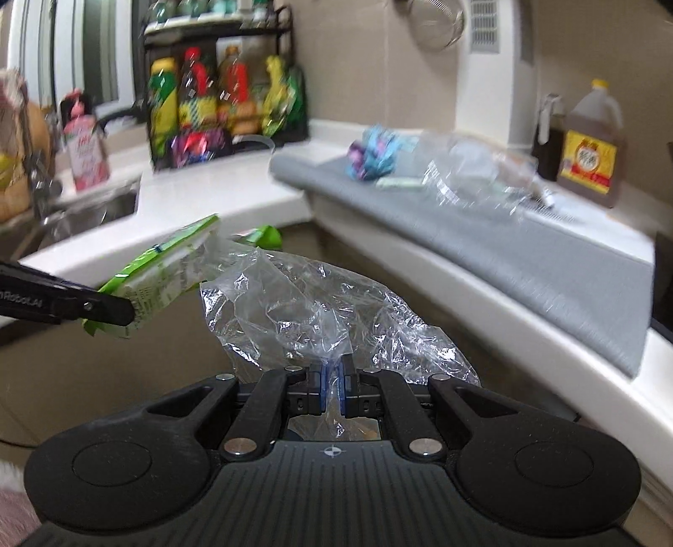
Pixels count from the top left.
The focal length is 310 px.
[request] Work out how far pixel (442, 179) is from the camera's viewpoint. Answer in cm. Return JSON.
[reply] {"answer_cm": 37.9}
[request] How far would I have to move to get from pixel (181, 169) to pixel (115, 469) in a straight line? Answer in cm. Return JSON.
[reply] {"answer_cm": 72.1}
[request] What is the Euclidean distance between pixel (259, 277) and pixel (442, 179)? Answer in cm. Return JSON.
[reply] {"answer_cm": 31.3}
[request] From pixel (532, 513), how far is pixel (475, 237)? Answer in cm. Return JSON.
[reply] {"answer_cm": 24.9}
